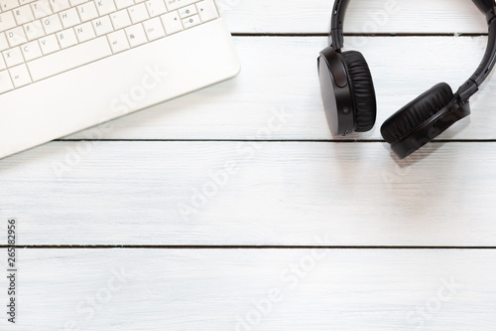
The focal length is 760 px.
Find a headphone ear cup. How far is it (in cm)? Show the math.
Position in the image: (361, 90)
Edges: (353, 51), (368, 130)
Size in the image = sqrt((368 - 353)**2 + (130 - 51)**2) = 80 px
Physical size ~ 7.1 cm
Depth = focal length * physical size / size in the image = 760 * 7.1 / 80 = 67.5 cm
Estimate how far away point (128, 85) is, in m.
0.70
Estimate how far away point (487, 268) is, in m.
0.72
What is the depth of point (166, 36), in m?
0.70
